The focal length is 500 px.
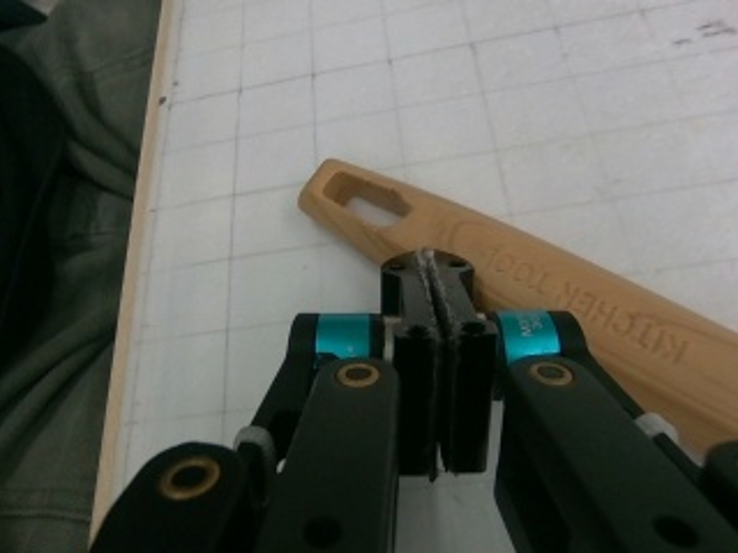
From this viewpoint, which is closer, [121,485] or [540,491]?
[540,491]

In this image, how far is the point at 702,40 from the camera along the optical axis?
13.2 cm

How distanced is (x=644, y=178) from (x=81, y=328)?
0.239 meters

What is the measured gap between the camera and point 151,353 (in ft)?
0.404

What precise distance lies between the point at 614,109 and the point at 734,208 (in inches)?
1.47

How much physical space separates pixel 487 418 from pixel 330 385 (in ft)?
0.085

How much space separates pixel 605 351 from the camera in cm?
8.0

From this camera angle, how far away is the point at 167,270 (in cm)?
13.2

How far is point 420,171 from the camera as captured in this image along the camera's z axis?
13.1 cm

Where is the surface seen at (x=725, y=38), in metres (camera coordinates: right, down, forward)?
(0.094, -0.063, 0.131)

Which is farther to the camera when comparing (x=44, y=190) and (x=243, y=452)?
(x=44, y=190)

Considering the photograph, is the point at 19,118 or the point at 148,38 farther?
the point at 148,38

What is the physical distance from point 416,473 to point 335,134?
0.314ft

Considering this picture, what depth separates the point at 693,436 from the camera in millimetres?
78

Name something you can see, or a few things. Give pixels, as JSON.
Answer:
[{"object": "wooden handle", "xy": [577, 312]}]

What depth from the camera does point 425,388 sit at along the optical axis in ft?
0.242

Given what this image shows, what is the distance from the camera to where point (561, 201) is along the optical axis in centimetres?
12.0

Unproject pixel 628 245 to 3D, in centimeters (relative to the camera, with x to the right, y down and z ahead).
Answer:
(5.9, -0.7, 11.3)
